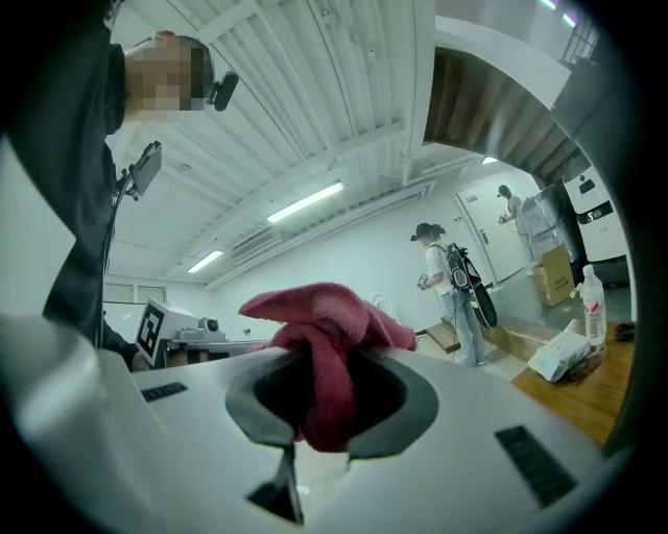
Estimate the camera's range to the red cloth at (318, 318). A rough figure will do. That's 0.1m.
Let me know the depth of the spot at pixel (288, 280). A rough figure will do. Roughly 3.4m from the viewpoint.
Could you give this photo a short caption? A gripper holds a crumpled pink cloth in a bright white room.
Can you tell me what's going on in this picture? A fisheye view from a gripper shows a cloth held in its jaws, with people wearing caps or gear around a white-walled room and a wooden surface with a bottle and a packet on the right.
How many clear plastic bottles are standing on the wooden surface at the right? There is one clear plastic bottle standing there.
Hey, which is nearer the camera, the spot at pixel (358, 276) or the spot at pixel (307, 335)? Going with the spot at pixel (307, 335).
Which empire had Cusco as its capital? The Inca Empire
